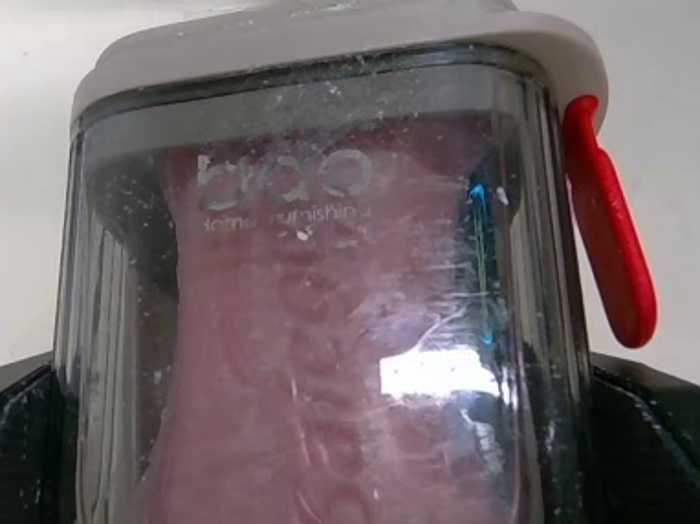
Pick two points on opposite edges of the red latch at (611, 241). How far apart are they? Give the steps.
Real size ≈ 3.2 cm
Endpoints: (570, 106), (644, 345)
Apparent size = √((644 − 570)² + (345 − 106)²) = 250 px
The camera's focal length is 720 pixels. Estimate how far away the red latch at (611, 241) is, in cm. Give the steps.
Depth = focal length × real size ÷ apparent size = 720 × 3.2 ÷ 250 = 9.2 cm
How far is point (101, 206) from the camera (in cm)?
9.1
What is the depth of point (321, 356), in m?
0.08
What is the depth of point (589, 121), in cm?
9.1
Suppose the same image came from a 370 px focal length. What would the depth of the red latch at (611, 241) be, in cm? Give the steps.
Depth = focal length × real size ÷ apparent size = 370 × 3.2 ÷ 250 = 4.7 cm
